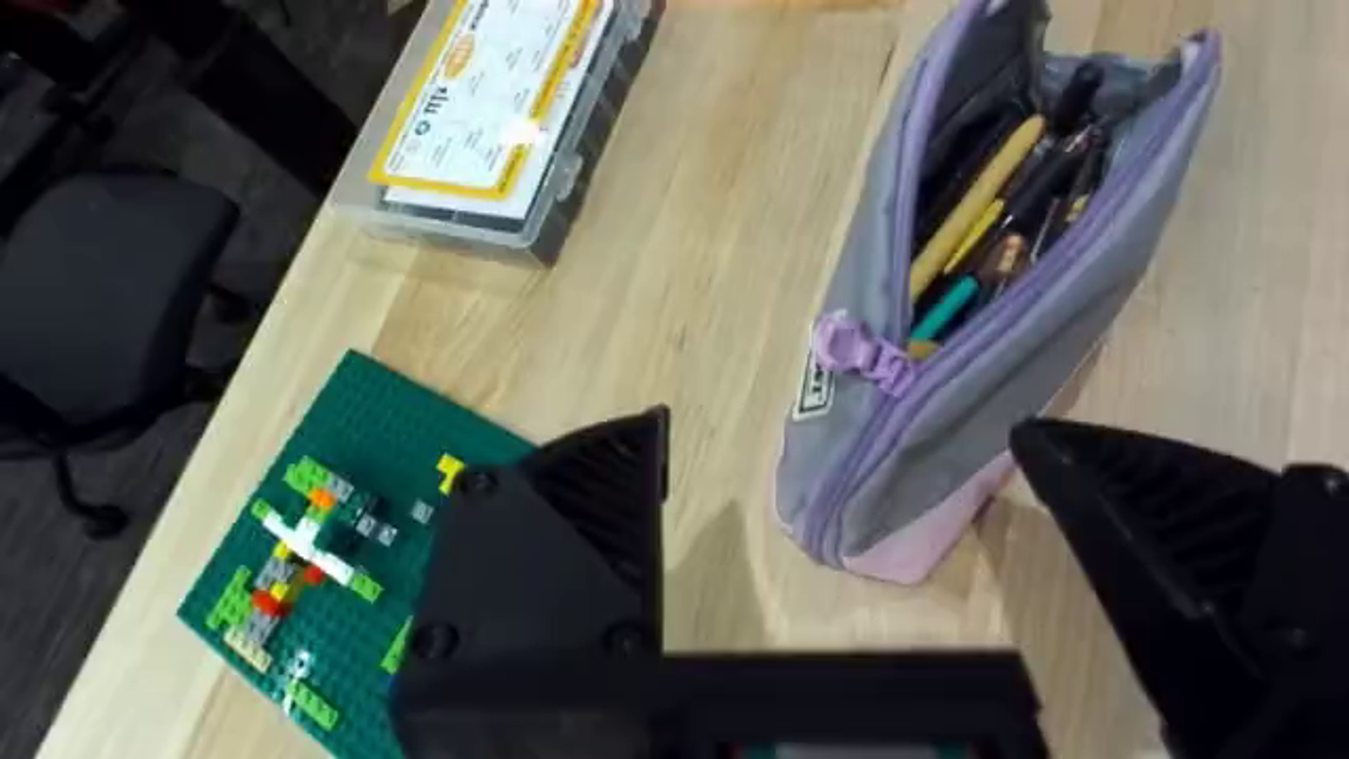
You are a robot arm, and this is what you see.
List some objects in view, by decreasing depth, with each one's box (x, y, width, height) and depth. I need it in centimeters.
1. black office chair: [0, 173, 249, 365]; 120.3 cm
2. clear plastic box: [331, 0, 327, 266]; 40.8 cm
3. green lego baseplate: [179, 352, 352, 407]; 39.1 cm
4. lego brick: [204, 567, 47, 63]; 38.2 cm
5. lego brick: [223, 626, 49, 49]; 36.7 cm
6. lego brick: [287, 681, 52, 51]; 34.4 cm
7. pen: [908, 116, 137, 185]; 30.6 cm
8. pen: [1043, 133, 66, 114]; 29.6 cm
9. pen: [974, 234, 53, 74]; 29.5 cm
10. pen: [911, 276, 67, 70]; 28.9 cm
11. gray pencil case: [776, 0, 444, 584]; 24.7 cm

